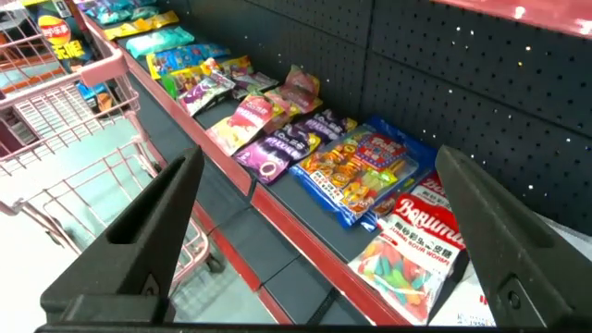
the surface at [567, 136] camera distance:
42 centimeters
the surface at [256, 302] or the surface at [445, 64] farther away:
The surface at [256, 302]
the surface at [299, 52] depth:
77 centimeters
